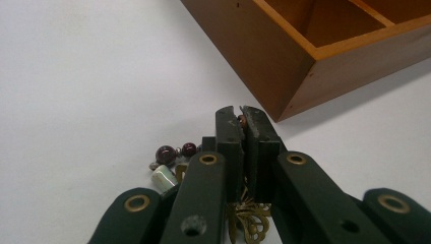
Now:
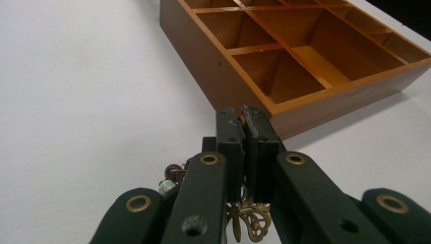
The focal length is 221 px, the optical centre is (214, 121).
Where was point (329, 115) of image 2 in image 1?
[382, 69]
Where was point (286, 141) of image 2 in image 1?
[325, 105]
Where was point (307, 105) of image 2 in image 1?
[362, 48]
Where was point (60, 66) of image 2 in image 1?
[47, 27]
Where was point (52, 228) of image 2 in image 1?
[34, 217]
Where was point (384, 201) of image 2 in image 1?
on the gripper
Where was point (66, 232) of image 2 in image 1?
[51, 222]
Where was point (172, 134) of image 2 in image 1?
[181, 100]
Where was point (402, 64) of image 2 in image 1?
out of view
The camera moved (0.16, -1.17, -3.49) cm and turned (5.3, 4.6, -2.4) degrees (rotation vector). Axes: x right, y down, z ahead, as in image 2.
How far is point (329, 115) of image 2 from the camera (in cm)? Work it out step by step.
In image 1: (382, 69)
Lens distortion: small
Without the rotation = (382, 69) rotated by (-5.3, -4.6, 2.4) degrees = (355, 99)
Parallax in x = 355 − 329 = 26 px
Pixels from centre = 355 − 214 = 141 px
Depth = (focal length × move right − pixels from centre × move ahead) / parallax = (221 × 0.16 − 141 × (-3.49)) / 26 = (35.36 − (-492.09)) / 26 = 527.45 / 26 = 20.3 cm
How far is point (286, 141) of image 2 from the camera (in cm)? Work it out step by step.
In image 1: (325, 105)
Lens distortion: small
Without the rotation = (325, 105) rotated by (-5.3, -4.6, 2.4) degrees = (304, 130)
Parallax in x = 304 − 286 = 18 px
Pixels from centre = 304 − 214 = 90 px
Depth = (focal length × move right − pixels from centre × move ahead) / parallax = (221 × 0.16 − 90 × (-3.49)) / 18 = (35.36 − (-314.1)) / 18 = 349.46 / 18 = 19.4 cm
